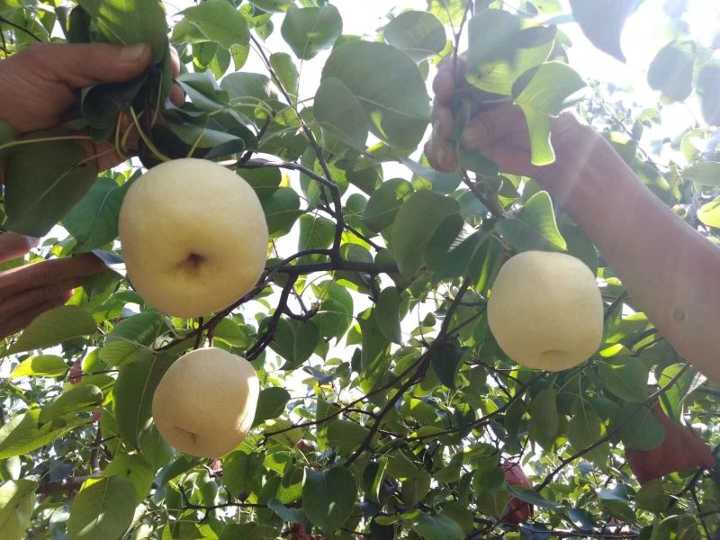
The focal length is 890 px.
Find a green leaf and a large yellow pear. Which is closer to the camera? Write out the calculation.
Green leaf: at (383, 90), depth ~ 58.8 cm
Large yellow pear: at (192, 238), depth ~ 50.5 cm
Compare the depths: 50.5 < 58.8
Closer to the camera: large yellow pear
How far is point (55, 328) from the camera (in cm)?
66.8
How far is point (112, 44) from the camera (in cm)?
53.4
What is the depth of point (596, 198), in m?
0.658
